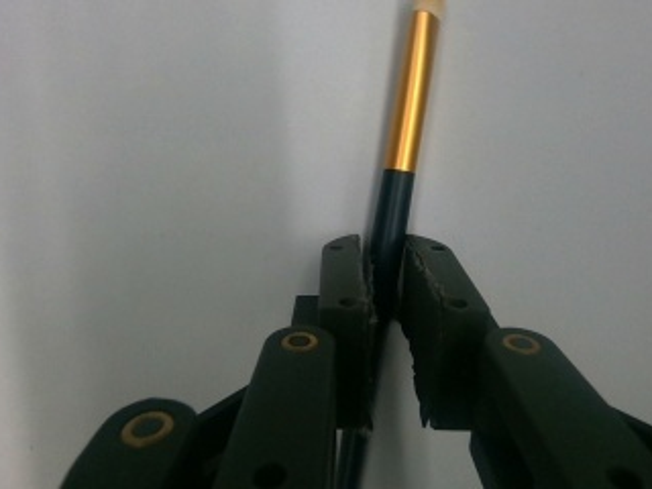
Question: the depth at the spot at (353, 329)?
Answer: 7.3 centimeters.

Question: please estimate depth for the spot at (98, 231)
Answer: 11.8 centimeters.

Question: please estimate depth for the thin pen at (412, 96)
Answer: 10.7 centimeters.

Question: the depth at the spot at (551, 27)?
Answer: 10.7 centimeters.

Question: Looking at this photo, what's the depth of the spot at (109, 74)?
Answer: 11.4 centimeters.

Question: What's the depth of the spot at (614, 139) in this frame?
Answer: 10.9 centimeters.

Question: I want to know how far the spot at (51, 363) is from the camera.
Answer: 12.3 centimeters.

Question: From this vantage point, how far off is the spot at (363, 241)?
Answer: 10.4 centimeters.

